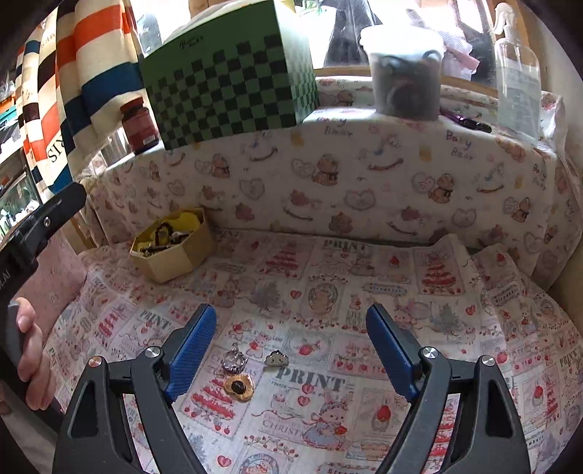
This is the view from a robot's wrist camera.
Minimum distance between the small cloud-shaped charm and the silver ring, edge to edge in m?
0.017 meters.
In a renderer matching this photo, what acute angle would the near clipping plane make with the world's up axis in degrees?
36 degrees.
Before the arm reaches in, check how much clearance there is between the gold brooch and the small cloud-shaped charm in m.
0.017 meters.
